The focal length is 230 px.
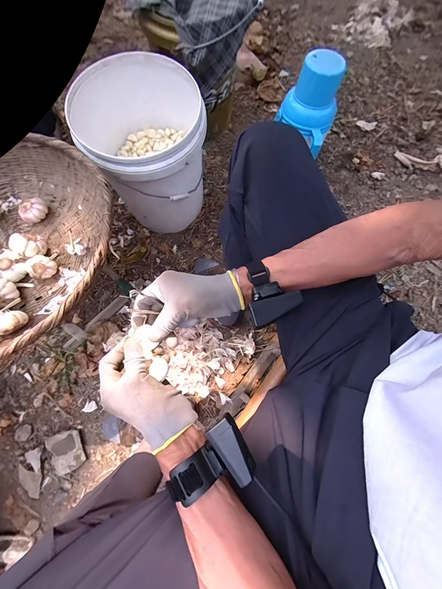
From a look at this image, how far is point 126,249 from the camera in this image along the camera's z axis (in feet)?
2.790

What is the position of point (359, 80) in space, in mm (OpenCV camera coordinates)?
(733, -1133, 1243)

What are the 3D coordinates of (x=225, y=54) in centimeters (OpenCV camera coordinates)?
(1.4, -69.8, 68.4)

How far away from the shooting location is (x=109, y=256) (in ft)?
2.735

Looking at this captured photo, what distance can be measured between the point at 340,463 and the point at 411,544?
3.56 inches

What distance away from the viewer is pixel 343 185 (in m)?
0.982

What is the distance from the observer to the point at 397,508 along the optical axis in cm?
18.7

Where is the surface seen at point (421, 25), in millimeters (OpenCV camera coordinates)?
(1312, -1761, 1537)

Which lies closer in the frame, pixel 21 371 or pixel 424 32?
pixel 21 371

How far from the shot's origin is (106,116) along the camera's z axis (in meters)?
0.693

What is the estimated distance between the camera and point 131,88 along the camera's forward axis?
642 mm

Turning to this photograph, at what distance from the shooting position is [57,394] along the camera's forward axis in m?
0.696

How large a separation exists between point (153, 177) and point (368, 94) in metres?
1.356

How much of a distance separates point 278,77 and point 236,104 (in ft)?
0.951

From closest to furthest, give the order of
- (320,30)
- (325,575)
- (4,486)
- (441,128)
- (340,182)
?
(325,575)
(4,486)
(340,182)
(441,128)
(320,30)

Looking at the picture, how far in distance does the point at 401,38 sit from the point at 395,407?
2.143 m

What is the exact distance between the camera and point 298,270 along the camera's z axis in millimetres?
305

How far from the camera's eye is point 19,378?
28.29 inches

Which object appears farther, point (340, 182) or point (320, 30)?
point (320, 30)

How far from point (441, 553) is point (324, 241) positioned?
0.278 meters

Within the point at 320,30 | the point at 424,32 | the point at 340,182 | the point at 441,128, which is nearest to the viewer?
the point at 340,182

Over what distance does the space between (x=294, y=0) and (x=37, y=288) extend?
1967mm

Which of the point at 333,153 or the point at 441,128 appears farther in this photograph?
the point at 441,128
